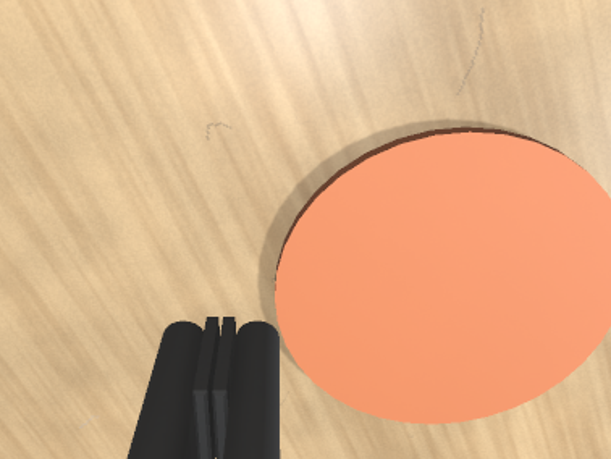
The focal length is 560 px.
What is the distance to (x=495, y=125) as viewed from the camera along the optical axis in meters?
0.147

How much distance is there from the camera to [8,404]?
18.8cm

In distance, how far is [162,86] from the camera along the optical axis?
137mm

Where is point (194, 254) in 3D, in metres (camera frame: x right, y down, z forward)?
(-0.032, 0.007, 0.162)

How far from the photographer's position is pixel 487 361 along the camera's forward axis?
18.1cm

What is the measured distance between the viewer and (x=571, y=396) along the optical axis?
19.5cm

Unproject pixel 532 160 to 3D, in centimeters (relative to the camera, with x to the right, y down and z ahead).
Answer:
(5.8, -1.8, 14.8)

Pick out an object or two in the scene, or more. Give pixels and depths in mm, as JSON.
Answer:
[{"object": "coaster", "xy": [450, 275], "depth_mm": 165}]

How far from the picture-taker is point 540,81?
141mm

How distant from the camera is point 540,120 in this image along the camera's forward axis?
0.147 meters

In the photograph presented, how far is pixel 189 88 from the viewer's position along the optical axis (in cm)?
13.8
